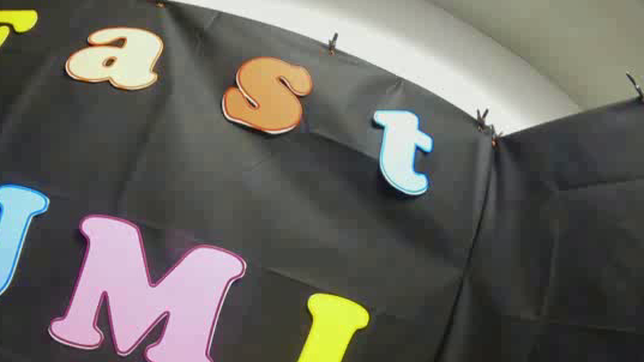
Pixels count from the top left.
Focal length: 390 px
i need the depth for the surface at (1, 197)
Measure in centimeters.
The depth is 59.8 cm.

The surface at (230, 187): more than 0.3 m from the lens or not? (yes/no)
Yes

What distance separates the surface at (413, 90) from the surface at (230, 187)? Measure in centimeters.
Straight line: 61.5 cm.

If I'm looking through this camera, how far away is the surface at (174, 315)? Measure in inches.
Close to 26.0 in.

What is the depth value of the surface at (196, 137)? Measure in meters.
Roughly 0.791 m from the viewpoint.

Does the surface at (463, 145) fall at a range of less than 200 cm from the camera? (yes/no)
Yes

